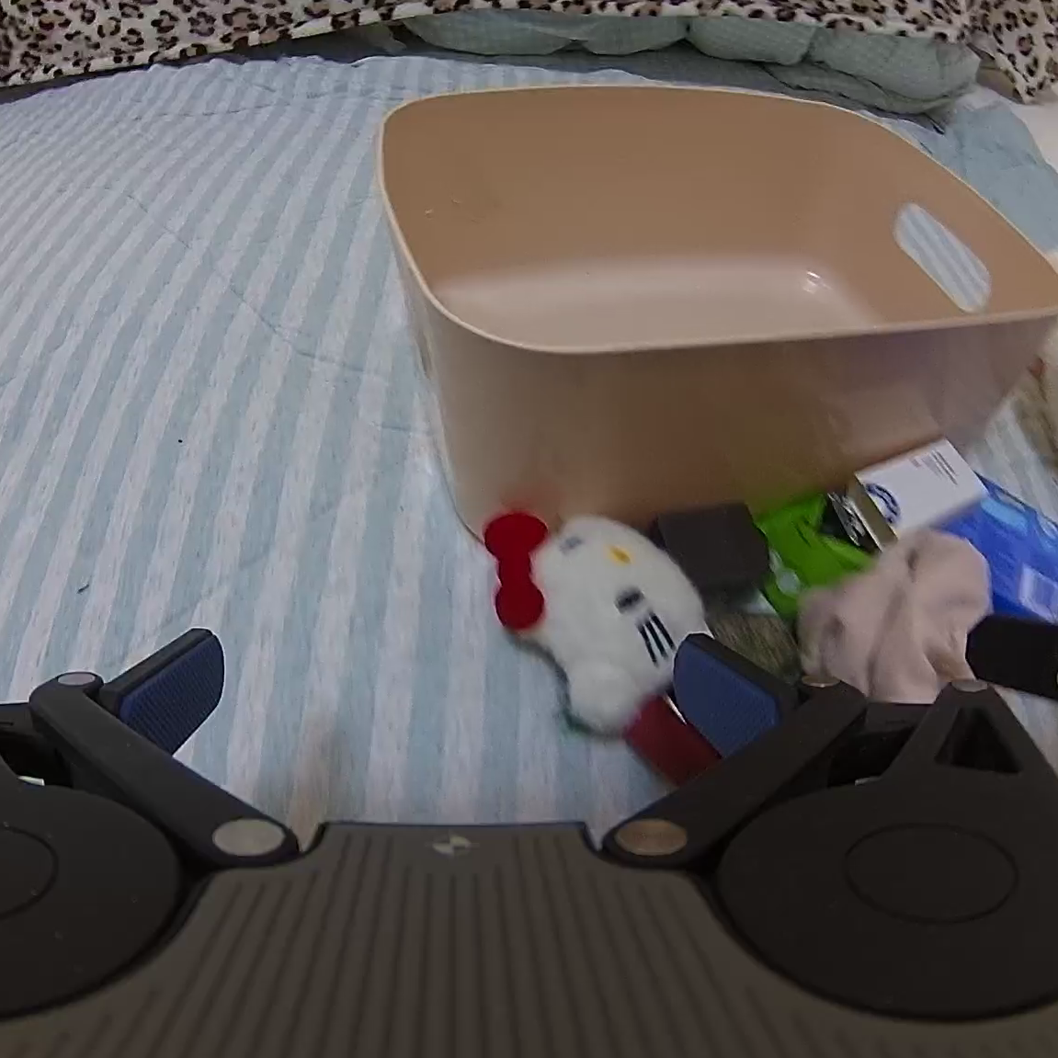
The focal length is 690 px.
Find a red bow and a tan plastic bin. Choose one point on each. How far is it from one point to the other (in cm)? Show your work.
Red bow: at (517, 599), depth ≈ 21.9 cm
Tan plastic bin: at (726, 416), depth ≈ 20.0 cm
Difference across the image ≈ 8.6 cm
Depth difference = 21.9 - 20.0 = 1.9 cm
Total distance = sqrt(difference across the image^2 + depth difference^2) = sqrt(8.6^2 + 1.9^2) = 8.8 cm
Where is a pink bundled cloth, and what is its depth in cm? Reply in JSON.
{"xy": [901, 626], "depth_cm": 17.0}
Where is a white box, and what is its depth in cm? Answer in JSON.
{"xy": [920, 489], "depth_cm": 22.7}
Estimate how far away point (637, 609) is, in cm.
19.3
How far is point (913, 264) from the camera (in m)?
0.313
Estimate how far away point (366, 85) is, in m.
0.523
